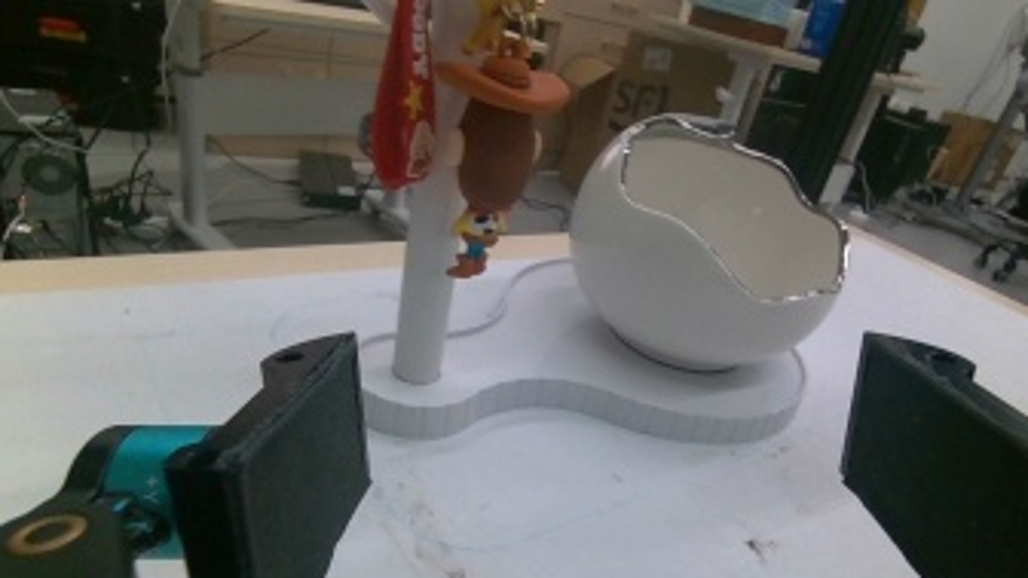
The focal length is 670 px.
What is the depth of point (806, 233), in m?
0.35
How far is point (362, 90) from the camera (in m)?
1.92
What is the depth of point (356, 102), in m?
1.93
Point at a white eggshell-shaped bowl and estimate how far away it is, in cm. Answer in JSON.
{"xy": [711, 255], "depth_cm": 27.4}
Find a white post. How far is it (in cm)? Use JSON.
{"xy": [420, 289], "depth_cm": 25.4}
